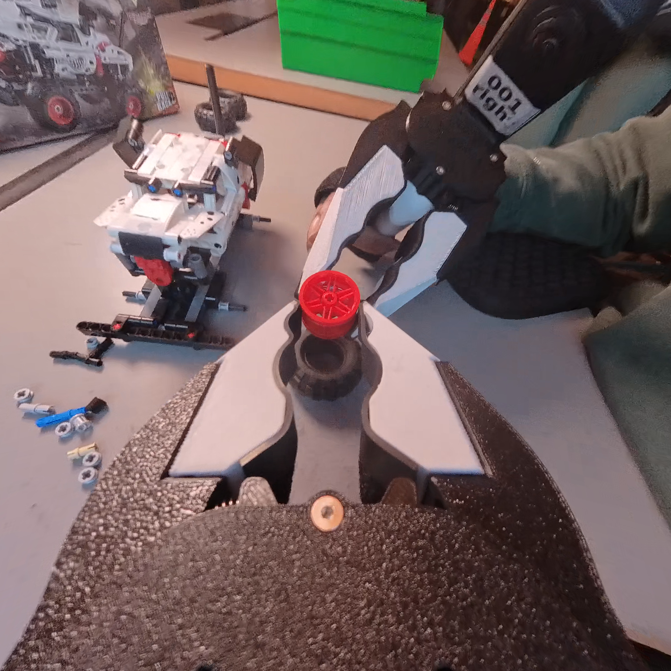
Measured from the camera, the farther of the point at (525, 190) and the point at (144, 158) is the point at (525, 190).
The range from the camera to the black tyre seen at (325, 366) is 19.5 cm.
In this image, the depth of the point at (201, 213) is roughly 19.1 cm.
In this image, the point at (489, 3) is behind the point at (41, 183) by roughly 303.8 cm.
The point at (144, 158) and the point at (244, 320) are 13.0 cm apart.
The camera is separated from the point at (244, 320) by 23.0 cm.
